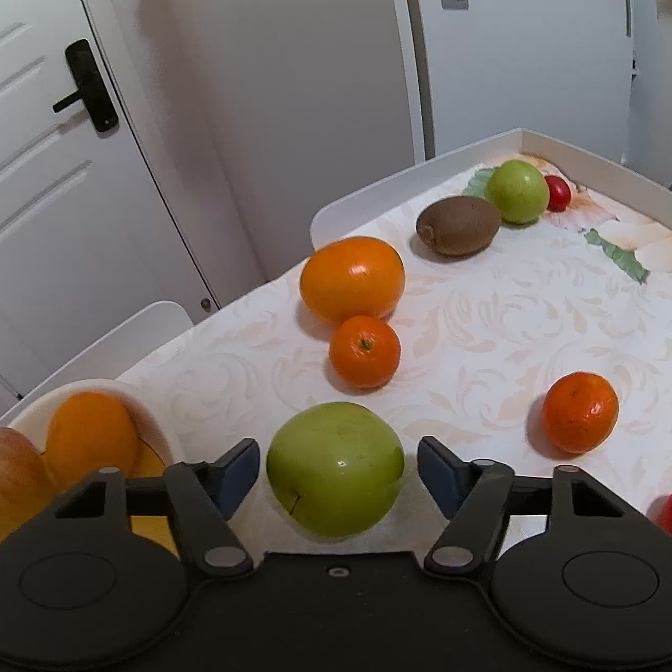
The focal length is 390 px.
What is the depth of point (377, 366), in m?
0.189
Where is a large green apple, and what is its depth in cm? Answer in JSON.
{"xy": [337, 460], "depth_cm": 12.6}
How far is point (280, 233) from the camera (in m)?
0.906
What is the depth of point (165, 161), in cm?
87.2
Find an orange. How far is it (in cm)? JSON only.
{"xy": [354, 276], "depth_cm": 20.2}
